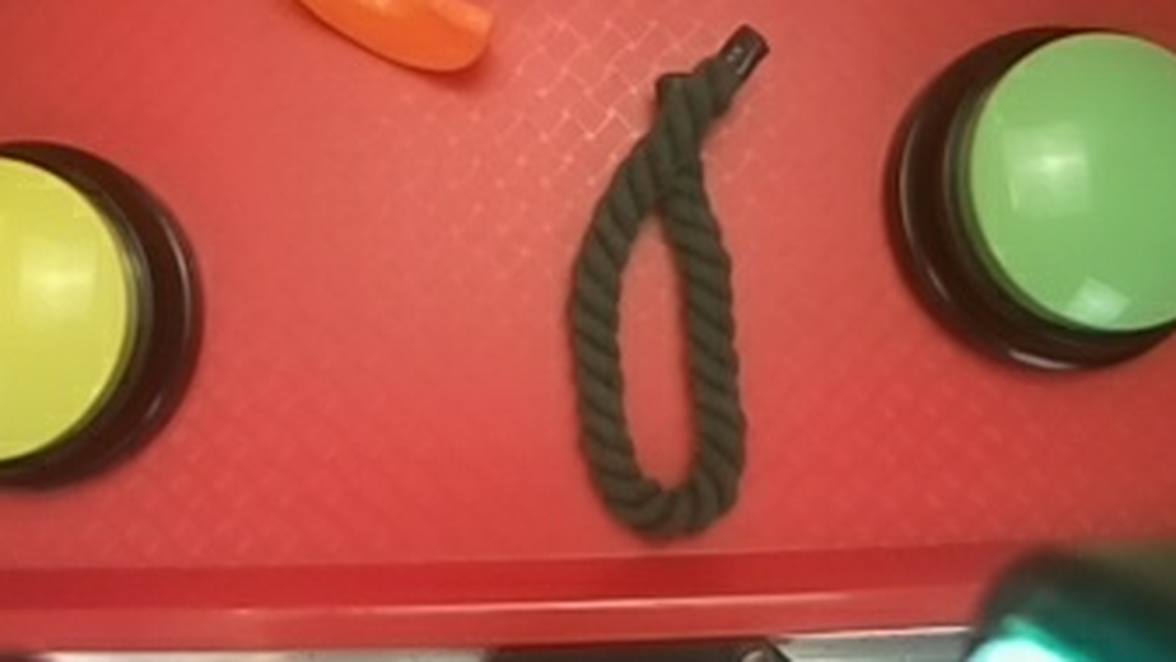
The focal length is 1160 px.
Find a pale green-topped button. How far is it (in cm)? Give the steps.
Pixel: (1107, 162)
Opposite edges: (1106, 36), (1106, 331)
Apparent size = 331 − 36 = 295 px
Actual size ≈ 7.0 cm
Distance from the camera = focal length × actual size ÷ apparent size = 1160 × 7.0 ÷ 295 = 27.5 cm
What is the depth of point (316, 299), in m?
0.298
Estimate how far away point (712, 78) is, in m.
0.291
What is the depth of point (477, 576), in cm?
29.0
